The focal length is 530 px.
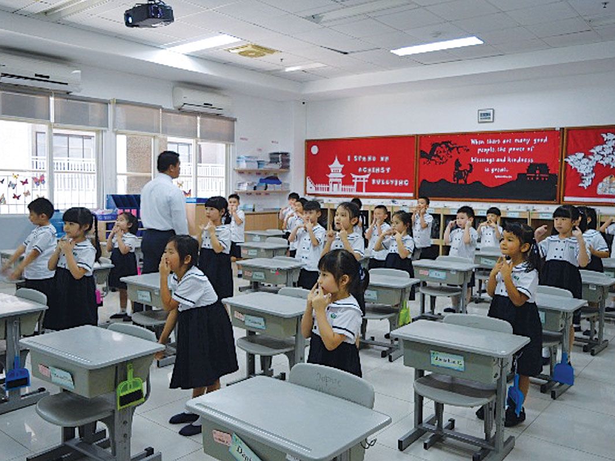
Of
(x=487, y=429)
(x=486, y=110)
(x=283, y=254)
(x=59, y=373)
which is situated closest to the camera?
(x=59, y=373)

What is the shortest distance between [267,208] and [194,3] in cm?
528

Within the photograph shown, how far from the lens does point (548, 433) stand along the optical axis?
309 cm

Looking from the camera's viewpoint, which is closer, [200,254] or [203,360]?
[203,360]

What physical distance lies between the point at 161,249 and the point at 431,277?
8.22 ft

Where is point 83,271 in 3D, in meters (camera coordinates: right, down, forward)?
(-1.53, 0.28, 3.66)

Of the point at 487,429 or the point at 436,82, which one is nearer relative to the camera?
the point at 487,429

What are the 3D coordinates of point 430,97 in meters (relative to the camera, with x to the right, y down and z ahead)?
(2.05, -2.22, 8.90)

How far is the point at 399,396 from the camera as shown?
3596 millimetres

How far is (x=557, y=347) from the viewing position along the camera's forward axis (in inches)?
151

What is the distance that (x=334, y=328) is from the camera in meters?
2.35

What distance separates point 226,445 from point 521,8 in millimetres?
5314

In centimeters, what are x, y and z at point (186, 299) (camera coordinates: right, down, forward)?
(-64, 36, 282)

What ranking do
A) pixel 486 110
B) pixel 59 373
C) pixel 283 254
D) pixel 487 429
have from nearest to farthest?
pixel 59 373
pixel 487 429
pixel 283 254
pixel 486 110

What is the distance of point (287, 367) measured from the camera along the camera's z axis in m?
4.10

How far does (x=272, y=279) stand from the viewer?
5.20 metres

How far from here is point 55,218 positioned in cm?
719

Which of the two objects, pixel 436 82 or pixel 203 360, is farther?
pixel 436 82

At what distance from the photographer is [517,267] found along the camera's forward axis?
10.1ft

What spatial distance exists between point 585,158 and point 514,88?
149 cm

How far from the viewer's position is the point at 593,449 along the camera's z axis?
2885mm

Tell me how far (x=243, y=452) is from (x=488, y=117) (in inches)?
304

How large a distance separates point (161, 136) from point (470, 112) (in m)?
4.96
